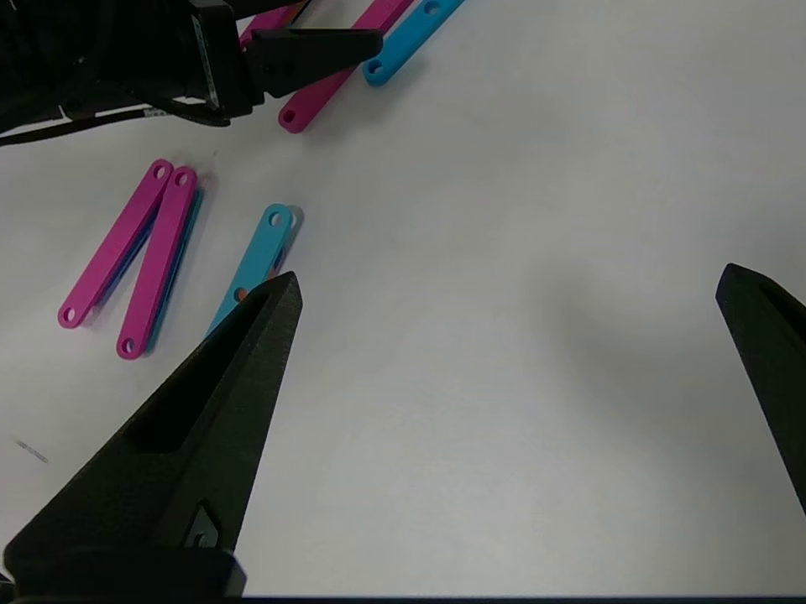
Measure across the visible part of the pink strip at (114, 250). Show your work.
True span ≈ 12.9 cm
Opposite edges: (65, 327), (170, 163)
Apparent span = sqrt((170 - 65)^2 + (327 - 163)^2) = 195 px
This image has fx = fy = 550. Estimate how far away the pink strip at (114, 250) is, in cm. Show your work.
Depth = focal length * true span / apparent span = 550 * 12.9 / 195 = 36.4 cm
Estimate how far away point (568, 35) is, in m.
0.32
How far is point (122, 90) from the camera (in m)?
0.24
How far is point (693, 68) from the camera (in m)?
0.29
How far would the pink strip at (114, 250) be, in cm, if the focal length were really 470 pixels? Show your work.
Depth = focal length * true span / apparent span = 470 * 12.9 / 195 = 31.1 cm
